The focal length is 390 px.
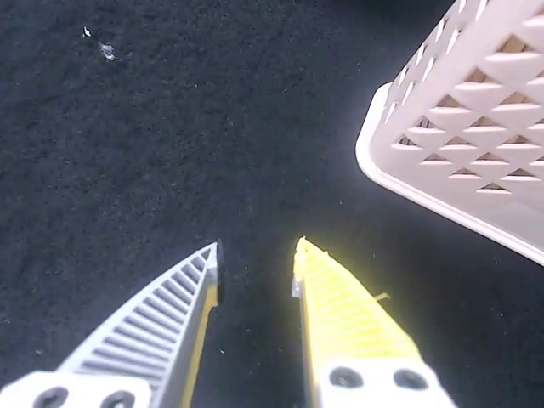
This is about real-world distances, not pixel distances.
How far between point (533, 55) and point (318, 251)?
9.5 centimetres

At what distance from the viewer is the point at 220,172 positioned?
19.4 centimetres

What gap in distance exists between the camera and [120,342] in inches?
3.39

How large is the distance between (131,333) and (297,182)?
0.424 feet

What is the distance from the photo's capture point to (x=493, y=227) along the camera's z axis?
0.697ft

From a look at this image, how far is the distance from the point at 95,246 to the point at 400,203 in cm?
15.5

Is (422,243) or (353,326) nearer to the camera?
(353,326)

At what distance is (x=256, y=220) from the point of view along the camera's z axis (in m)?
0.188

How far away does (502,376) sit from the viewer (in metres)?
0.185

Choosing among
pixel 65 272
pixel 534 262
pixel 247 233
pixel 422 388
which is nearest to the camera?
pixel 422 388

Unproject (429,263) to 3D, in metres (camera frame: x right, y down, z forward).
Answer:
(0.087, 0.033, 0.201)

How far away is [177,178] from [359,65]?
13.9cm

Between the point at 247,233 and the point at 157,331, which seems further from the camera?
the point at 247,233

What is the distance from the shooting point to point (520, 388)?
0.606 ft

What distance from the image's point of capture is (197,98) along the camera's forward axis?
0.683 feet

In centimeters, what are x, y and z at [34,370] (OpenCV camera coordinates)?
(-8.4, 6.3, 14.3)

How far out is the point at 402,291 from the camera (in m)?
0.191

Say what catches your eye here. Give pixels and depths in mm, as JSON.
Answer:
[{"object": "basket wall", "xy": [459, 170], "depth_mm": 186}]
